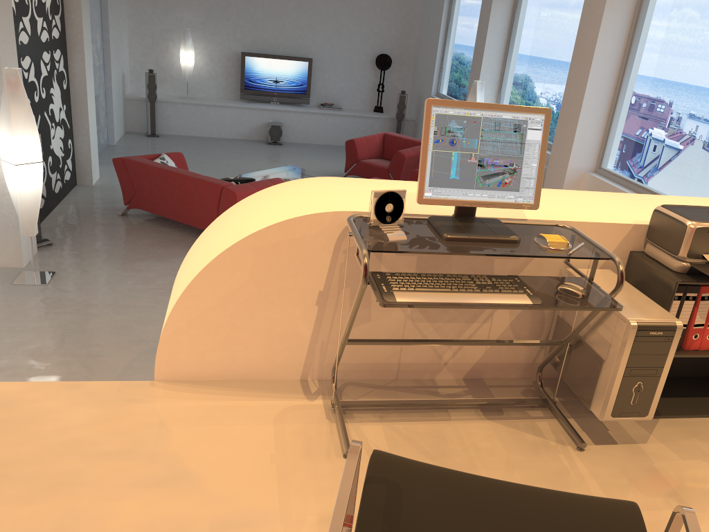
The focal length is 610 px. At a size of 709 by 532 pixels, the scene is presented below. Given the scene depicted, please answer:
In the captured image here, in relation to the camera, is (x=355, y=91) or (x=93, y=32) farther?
(x=355, y=91)

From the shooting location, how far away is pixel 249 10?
11547mm

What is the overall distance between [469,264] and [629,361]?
0.68m

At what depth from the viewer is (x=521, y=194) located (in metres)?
2.20

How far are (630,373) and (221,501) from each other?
4.73 feet

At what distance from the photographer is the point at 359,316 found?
248 cm

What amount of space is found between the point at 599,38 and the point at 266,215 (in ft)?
15.0

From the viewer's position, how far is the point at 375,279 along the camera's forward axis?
6.56ft

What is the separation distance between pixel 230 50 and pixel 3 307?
822 centimetres

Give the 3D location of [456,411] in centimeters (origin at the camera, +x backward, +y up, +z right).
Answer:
(-244, -58, 41)

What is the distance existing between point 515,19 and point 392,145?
2.55 metres

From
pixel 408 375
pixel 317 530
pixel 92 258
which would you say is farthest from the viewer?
pixel 92 258

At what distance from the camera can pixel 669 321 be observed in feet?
6.94

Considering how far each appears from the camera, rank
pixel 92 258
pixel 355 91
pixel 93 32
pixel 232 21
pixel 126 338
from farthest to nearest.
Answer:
pixel 355 91, pixel 232 21, pixel 93 32, pixel 92 258, pixel 126 338

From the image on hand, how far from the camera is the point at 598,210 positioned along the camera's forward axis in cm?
265

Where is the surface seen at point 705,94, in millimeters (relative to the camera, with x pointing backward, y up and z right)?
(-4754, 1327, 2715)

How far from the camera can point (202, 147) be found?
10.9 meters

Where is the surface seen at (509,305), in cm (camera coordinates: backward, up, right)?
(-194, -12, 49)

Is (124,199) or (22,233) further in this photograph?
(124,199)

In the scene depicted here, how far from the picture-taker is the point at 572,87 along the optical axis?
238 inches

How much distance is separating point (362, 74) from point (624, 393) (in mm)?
11063

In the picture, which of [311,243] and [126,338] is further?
[126,338]

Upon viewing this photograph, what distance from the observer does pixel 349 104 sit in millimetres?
12537
